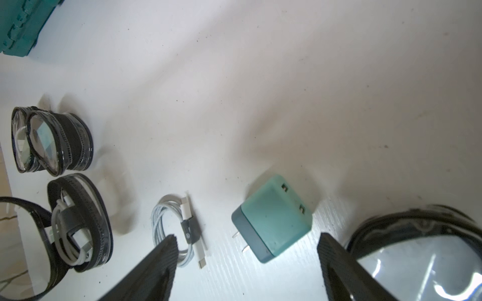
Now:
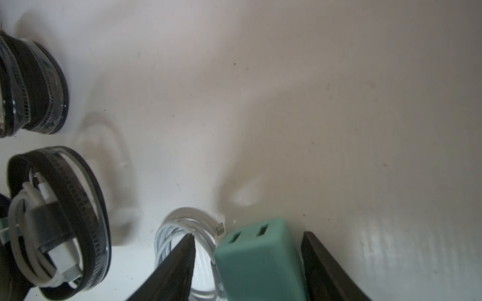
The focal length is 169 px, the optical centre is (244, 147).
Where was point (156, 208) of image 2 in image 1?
[148, 200]
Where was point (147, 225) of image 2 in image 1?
[145, 214]
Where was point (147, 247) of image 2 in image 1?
[147, 229]
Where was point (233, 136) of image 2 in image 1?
[181, 142]
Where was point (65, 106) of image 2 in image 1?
[91, 149]
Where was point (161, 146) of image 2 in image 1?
[146, 158]
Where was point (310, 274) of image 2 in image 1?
on the gripper
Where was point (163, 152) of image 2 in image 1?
[147, 162]
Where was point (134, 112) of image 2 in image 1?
[129, 142]
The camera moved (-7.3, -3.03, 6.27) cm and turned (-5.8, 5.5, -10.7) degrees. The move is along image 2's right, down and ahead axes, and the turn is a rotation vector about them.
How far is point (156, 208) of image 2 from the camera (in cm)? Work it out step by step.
In image 1: (148, 200)
Lens distortion: small
With the camera's turn undone = (148, 200) rotated by (5.8, -5.5, 10.7) degrees = (121, 164)
Disparity in y = 164 - 208 = -44 px
Pixels from centre = 164 - 147 = 17 px
Depth = (focal length · move down - pixels from centre · move ahead) / disparity = (169 · (-3.03) - 17 · 6.27) / (-44) = (-512.07 - 106.59) / (-44) = -618.66 / (-44) = 14.1 cm
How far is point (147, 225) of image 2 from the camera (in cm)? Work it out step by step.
In image 1: (145, 214)
Lens distortion: small
With the camera's turn undone = (145, 214) rotated by (5.8, -5.5, 10.7) degrees = (116, 177)
Disparity in y = 177 - 225 = -48 px
Pixels from centre = 177 - 147 = 30 px
Depth = (focal length · move down - pixels from centre · move ahead) / disparity = (169 · (-3.03) - 30 · 6.27) / (-48) = (-512.07 - 188.1) / (-48) = -700.17 / (-48) = 14.6 cm
